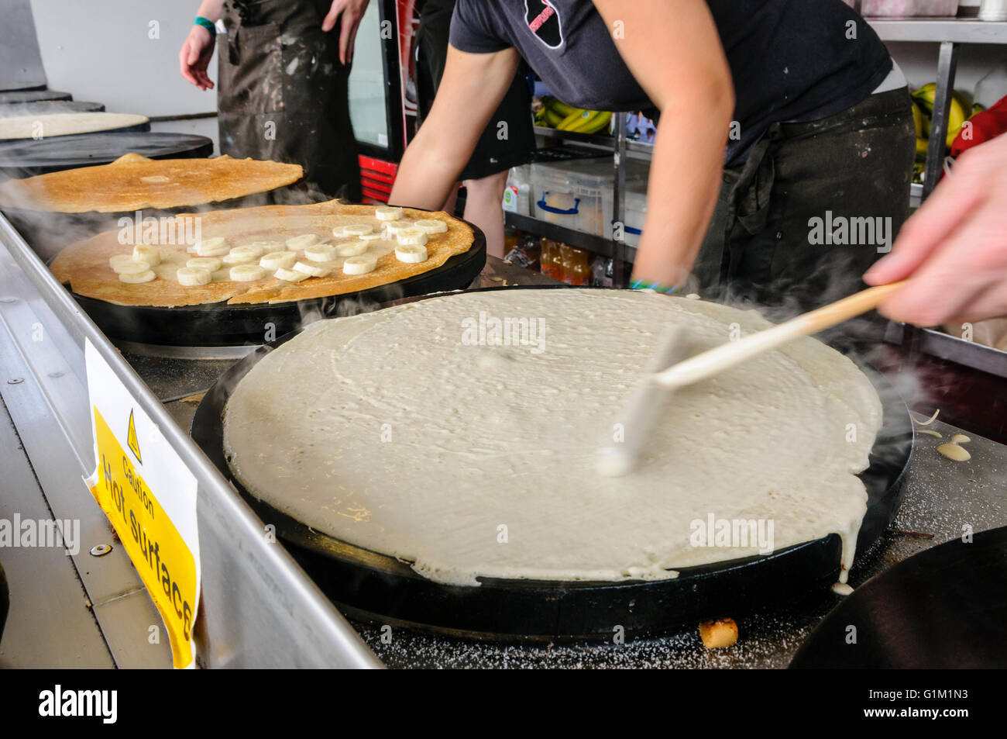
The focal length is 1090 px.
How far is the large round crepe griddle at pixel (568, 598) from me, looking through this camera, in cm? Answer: The large round crepe griddle at pixel (568, 598) sits 53.9 cm from the camera.
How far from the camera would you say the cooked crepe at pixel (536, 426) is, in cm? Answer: The z-distance from the camera to the cooked crepe at pixel (536, 426) is 67.6 cm.
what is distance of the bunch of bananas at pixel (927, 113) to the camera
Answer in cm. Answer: The bunch of bananas at pixel (927, 113) appears at a camera distance of 159.4 cm.
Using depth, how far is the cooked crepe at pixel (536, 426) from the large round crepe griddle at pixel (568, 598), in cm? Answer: The segment joining the cooked crepe at pixel (536, 426) and the large round crepe griddle at pixel (568, 598) has a length of 15.8 cm.
